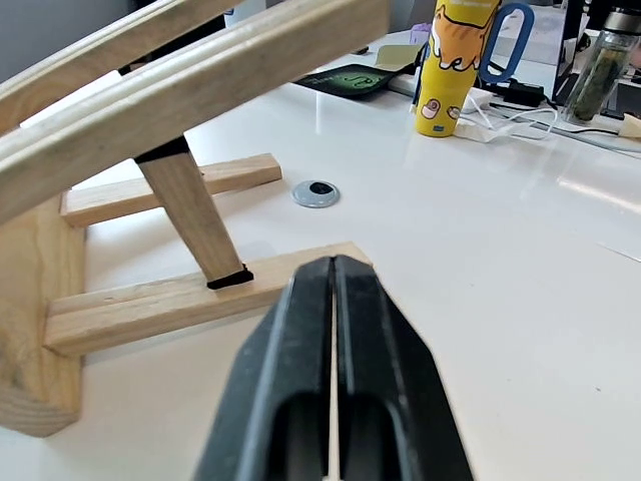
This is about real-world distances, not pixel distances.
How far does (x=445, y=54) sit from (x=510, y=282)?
13.74 inches

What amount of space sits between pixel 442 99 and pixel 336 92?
274 millimetres

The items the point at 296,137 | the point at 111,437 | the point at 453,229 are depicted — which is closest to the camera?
the point at 111,437

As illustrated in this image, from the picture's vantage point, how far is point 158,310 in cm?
19.0

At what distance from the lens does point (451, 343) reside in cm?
22.5

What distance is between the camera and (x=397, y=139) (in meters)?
0.50

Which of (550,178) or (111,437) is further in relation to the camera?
(550,178)

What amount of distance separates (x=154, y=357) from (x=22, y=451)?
0.253ft

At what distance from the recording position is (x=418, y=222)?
33.2 cm

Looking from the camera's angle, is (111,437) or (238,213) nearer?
(111,437)

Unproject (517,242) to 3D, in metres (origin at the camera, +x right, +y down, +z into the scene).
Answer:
(0.196, -0.013, 0.315)

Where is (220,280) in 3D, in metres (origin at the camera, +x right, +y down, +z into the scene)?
(-0.070, 0.017, 0.201)

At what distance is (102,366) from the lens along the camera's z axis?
7.68 inches

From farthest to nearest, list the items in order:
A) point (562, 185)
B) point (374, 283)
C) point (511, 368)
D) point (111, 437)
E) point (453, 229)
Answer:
point (562, 185)
point (453, 229)
point (511, 368)
point (111, 437)
point (374, 283)

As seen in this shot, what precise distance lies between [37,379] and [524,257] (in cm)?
37.6

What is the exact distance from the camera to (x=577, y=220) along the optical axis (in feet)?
1.14

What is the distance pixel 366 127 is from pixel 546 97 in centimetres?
44.8

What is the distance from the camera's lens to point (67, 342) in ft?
0.58

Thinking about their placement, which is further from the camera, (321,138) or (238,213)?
(321,138)

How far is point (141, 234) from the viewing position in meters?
0.29

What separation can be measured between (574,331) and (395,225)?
17.4cm

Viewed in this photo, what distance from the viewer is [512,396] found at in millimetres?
198

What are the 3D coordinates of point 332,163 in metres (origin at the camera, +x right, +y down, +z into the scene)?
(0.008, -0.128, 0.426)
